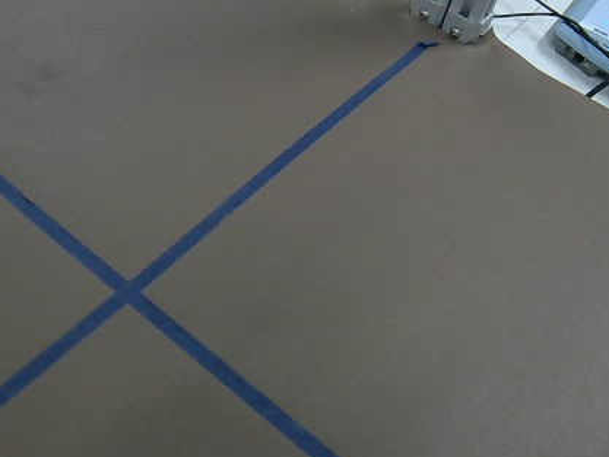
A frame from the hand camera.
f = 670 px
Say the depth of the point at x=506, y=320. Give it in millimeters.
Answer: ~424 millimeters
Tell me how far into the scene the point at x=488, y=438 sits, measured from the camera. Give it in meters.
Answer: ~0.374 meters
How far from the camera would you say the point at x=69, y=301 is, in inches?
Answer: ~15.1 inches
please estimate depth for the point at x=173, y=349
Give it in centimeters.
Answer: ~37.5 centimeters
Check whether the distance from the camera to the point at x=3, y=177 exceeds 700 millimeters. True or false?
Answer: false
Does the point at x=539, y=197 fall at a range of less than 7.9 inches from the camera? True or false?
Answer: false
